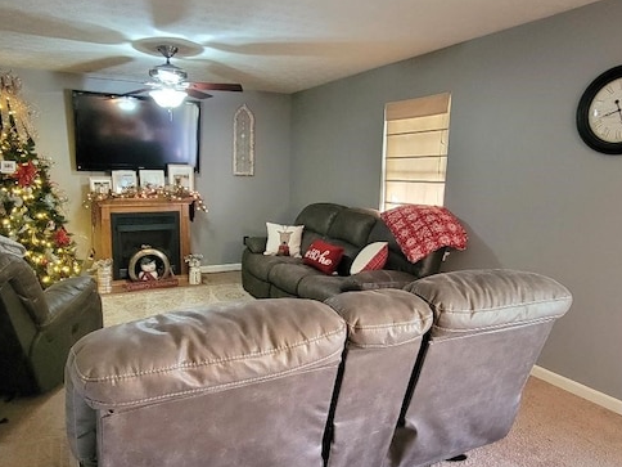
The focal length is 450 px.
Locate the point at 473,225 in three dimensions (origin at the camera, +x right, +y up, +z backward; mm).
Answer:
(1315, 60, -3714)

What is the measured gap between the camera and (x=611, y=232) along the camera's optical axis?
284cm

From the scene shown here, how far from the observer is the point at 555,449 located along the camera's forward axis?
7.75 feet

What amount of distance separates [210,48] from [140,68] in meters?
1.31

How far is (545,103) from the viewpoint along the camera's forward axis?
10.4ft

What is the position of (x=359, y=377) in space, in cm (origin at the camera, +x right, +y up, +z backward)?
(16, -48, -150)

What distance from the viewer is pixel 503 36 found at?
340 centimetres

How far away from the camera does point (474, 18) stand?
10.2ft

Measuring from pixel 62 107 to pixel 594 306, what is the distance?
5.42 m

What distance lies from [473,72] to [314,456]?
10.5ft

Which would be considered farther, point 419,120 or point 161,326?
point 419,120

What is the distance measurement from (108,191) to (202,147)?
1337 millimetres

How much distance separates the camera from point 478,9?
2.94 metres

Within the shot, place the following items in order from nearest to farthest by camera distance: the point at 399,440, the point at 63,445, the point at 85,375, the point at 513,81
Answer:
the point at 85,375 < the point at 399,440 < the point at 63,445 < the point at 513,81

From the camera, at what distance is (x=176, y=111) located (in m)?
5.51

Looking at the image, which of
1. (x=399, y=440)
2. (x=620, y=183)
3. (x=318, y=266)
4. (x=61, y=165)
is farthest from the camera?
(x=61, y=165)

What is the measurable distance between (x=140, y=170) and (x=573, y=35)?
14.9ft

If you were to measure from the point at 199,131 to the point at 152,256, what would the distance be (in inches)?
68.1

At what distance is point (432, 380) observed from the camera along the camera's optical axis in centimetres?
172

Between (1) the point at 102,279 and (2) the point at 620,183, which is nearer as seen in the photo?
(2) the point at 620,183

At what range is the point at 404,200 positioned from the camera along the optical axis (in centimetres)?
458

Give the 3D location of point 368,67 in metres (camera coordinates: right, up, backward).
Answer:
(0.58, 1.71, -4.69)

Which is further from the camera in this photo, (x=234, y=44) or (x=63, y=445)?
(x=234, y=44)
